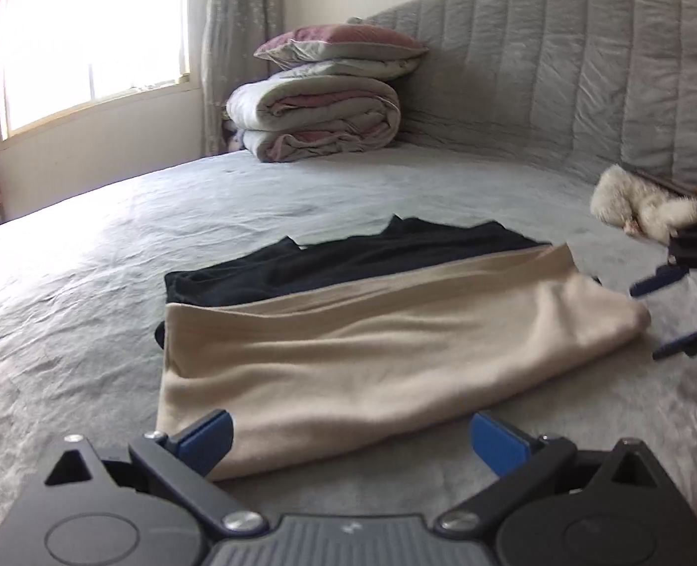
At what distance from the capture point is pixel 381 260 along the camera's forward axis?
347 millimetres

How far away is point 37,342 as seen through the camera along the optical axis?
0.912ft

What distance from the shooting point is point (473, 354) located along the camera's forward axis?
0.225 metres

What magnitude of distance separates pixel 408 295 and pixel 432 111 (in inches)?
42.93

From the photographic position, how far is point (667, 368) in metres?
0.196

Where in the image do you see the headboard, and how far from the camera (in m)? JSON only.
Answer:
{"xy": [604, 76], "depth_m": 0.640}

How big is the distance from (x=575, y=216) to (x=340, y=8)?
1.847 metres

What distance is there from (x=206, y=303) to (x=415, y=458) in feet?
0.684

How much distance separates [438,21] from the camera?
106.9 centimetres

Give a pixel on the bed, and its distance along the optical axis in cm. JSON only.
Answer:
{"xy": [83, 294], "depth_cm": 36.6}

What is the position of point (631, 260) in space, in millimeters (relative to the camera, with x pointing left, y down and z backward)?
(-356, -40, -369)

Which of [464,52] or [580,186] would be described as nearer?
[580,186]

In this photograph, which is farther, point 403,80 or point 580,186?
point 403,80

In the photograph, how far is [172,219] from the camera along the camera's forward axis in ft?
1.954

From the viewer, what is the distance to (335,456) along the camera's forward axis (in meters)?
0.169

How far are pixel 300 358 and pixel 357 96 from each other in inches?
43.40

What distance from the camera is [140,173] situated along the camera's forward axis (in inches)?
84.52

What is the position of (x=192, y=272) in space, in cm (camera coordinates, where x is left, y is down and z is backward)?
(15.6, -1.4, -35.1)

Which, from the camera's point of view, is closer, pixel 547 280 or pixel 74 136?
pixel 547 280
